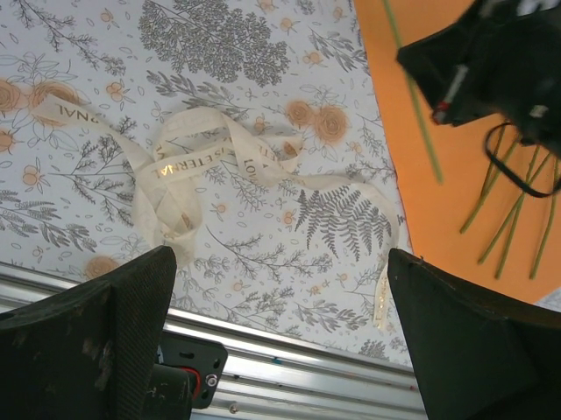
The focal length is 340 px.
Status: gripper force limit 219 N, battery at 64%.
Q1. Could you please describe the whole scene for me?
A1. A cream ribbon with gold lettering lies loosely looped on a white surface printed with flowers and leafy sprigs. At the upper right, a blurry dark device with a cable is over an orange area with several thin green stems. Two dark gripper fingers reach in from the bottom corners, and a ridged metallic strip runs along the lower edge.

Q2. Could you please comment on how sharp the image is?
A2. The patterned surface is fairly clear, but the dark object at the upper right is blurred.

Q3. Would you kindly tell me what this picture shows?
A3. It shows a gripper's view of a tangled, pale printed ribbon on a floral-patterned surface, beside an orange area with green stems.

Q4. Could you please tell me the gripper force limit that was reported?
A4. The reported gripper force limit is 219 N.

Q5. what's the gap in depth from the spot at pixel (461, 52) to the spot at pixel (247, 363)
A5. 151 millimetres

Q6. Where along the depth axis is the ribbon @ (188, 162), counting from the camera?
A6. 342 millimetres

